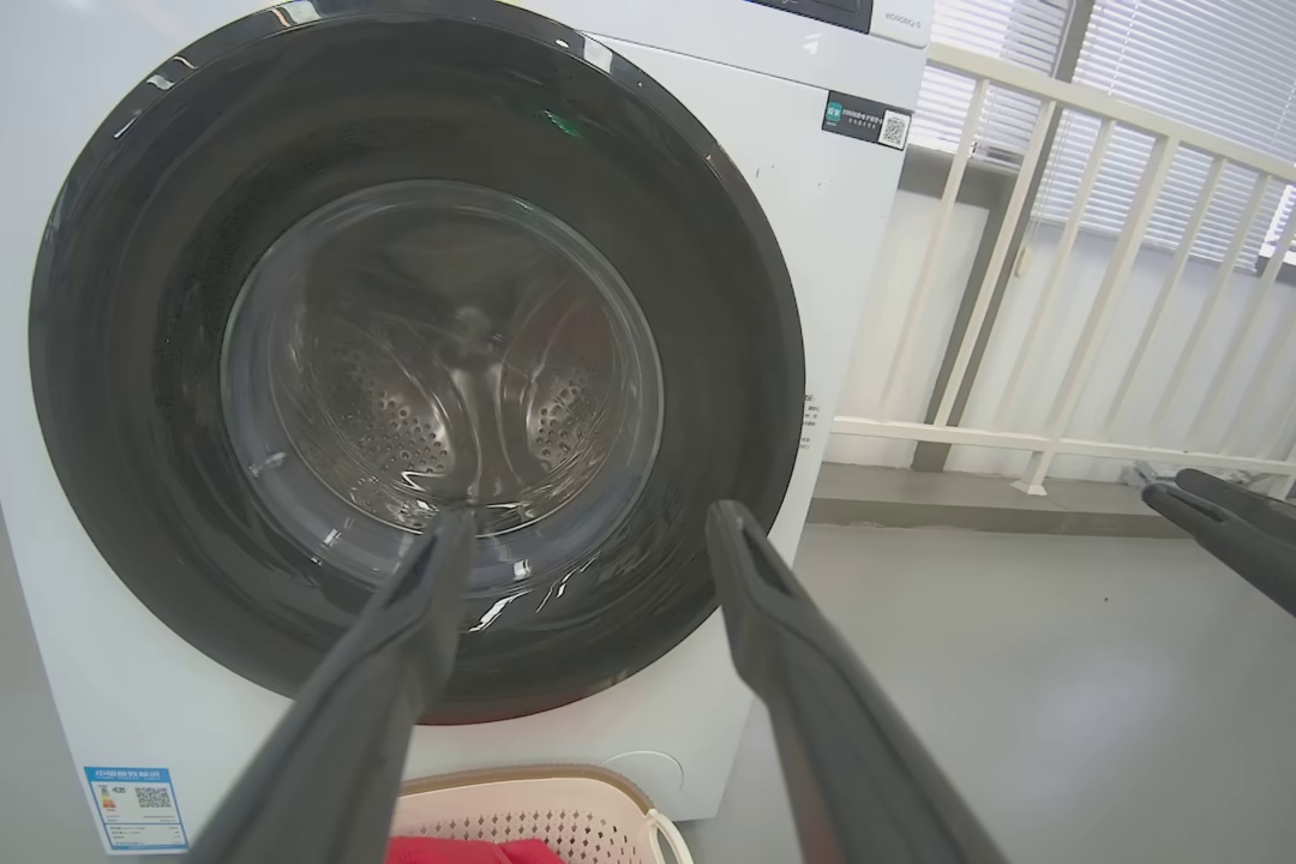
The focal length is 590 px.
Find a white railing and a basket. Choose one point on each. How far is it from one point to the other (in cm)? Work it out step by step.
White railing: at (1247, 451), depth ≈ 171.8 cm
Basket: at (575, 805), depth ≈ 54.2 cm
Gap in the image plane ≈ 203.9 cm
Depth gap = 171.8 - 54.2 = 117.6 cm
Distance = sqrt(gap in the image plane^2 + depth gap^2) = sqrt(203.9^2 + 117.6^2) = 235.4 cm
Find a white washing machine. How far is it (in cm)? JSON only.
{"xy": [409, 256], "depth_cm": 39.7}
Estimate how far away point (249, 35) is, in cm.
29.0
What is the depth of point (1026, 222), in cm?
139.5
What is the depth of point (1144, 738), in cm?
93.1
